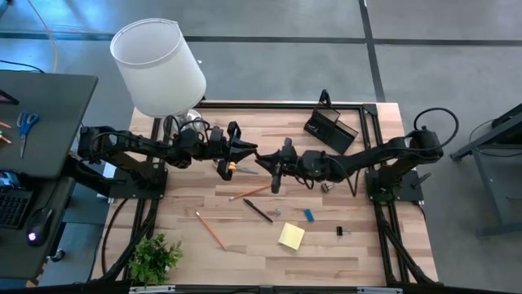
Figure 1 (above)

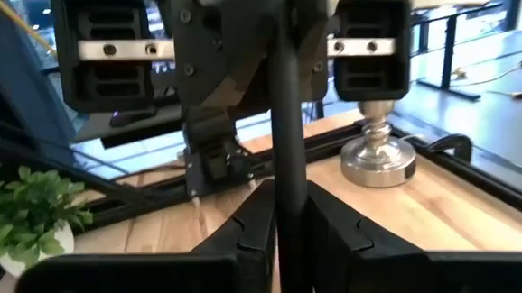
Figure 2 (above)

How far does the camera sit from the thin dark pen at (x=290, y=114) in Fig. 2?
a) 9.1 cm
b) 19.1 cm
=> a) 9.1 cm
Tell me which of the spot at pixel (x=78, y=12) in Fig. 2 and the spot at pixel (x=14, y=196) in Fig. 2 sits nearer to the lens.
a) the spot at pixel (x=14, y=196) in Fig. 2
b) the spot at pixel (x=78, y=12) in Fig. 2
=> b) the spot at pixel (x=78, y=12) in Fig. 2
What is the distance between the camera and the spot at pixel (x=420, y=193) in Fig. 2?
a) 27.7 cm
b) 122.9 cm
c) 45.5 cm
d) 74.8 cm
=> c) 45.5 cm
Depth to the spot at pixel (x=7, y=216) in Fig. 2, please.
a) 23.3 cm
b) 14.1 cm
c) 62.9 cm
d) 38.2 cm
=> d) 38.2 cm
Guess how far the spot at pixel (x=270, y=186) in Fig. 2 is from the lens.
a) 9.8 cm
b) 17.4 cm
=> a) 9.8 cm
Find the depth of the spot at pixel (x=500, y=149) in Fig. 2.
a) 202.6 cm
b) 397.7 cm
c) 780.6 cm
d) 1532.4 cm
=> a) 202.6 cm
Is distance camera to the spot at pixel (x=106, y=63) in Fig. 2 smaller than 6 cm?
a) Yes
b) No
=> b) No
